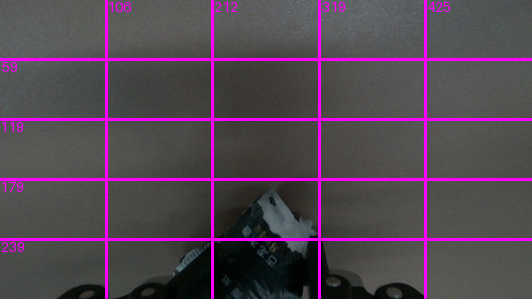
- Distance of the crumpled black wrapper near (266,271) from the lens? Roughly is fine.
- Approx. 129 mm.
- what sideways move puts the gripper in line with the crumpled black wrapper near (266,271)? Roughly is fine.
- 3 mm right.
